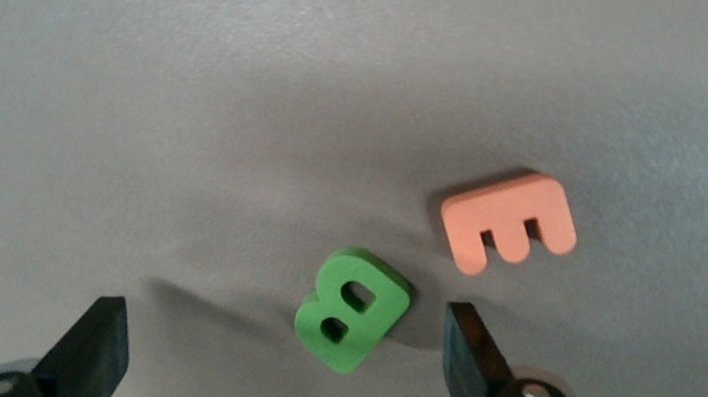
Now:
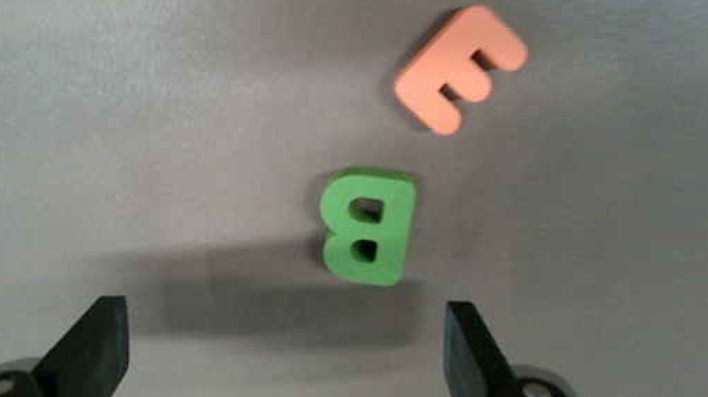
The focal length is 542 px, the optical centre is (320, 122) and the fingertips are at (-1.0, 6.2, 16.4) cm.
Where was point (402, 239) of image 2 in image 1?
[374, 338]
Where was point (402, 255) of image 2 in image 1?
[366, 351]
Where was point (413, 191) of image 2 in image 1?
[406, 303]
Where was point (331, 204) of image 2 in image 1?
[329, 274]
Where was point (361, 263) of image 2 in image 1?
[324, 339]
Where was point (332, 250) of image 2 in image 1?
[305, 314]
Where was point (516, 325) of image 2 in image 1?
out of view
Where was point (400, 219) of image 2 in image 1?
[382, 320]
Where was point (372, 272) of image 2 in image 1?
[330, 352]
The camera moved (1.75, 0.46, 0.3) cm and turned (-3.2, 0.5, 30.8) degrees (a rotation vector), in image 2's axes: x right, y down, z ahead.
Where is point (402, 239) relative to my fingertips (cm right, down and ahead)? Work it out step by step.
In image 1: (374, 338)
Lens distortion: small
With the camera's turn undone = (374, 338) rotated by (3.2, -0.5, -30.8) degrees = (462, 249)
Parallax in x = 462 − 402 = 60 px
Pixels from centre = 462 − 320 = 142 px
Depth = (focal length × move right − pixels from centre × move ahead) ÷ parallax = (542 × 1.75 − 142 × 0.3) ÷ 60 = (948.5 − 42.6) ÷ 60 = 905.9 ÷ 60 = 15.1 cm
Right of the camera = (x − centre x) × depth ÷ focal length = (402 − 320) × 15.1 ÷ 542 = 2.3 cm
Down from the camera = (y − centre y) × depth ÷ focal length = (239 − 122) × 15.1 ÷ 542 = 3.3 cm
From the fingertips = (right, down, depth) − fingertips = (2.3, 3.3, 15.1) − (-1.0, 6.2, 16.4) = (3.3, -2.9, -1.3) cm
Would the fingertips close on that exact spot? no
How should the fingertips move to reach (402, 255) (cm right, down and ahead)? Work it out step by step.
In image 1: (366, 351)
Lens distortion: small
With the camera's turn undone = (366, 351) rotated by (3.2, -0.5, -30.8) degrees = (461, 264)
Parallax in x = 461 − 402 = 59 px
Pixels from centre = 461 − 320 = 141 px
Depth = (focal length × move right − pixels from centre × move ahead) ÷ parallax = (542 × 1.75 − 141 × 0.3) ÷ 59 = (948.5 − 42.3) ÷ 59 = 906.2 ÷ 59 = 15.4 cm
Right of the camera = (x − centre x) × depth ÷ focal length = (402 − 320) × 15.4 ÷ 542 = 2.3 cm
Down from the camera = (y − centre y) × depth ÷ focal length = (255 − 122) × 15.4 ÷ 542 = 3.8 cm
From the fingertips = (right, down, depth) − fingertips = (2.3, 3.8, 15.4) − (-1.0, 6.2, 16.4) = (3.3, -2.4, -1.0) cm
Would the fingertips close on that exact spot? no
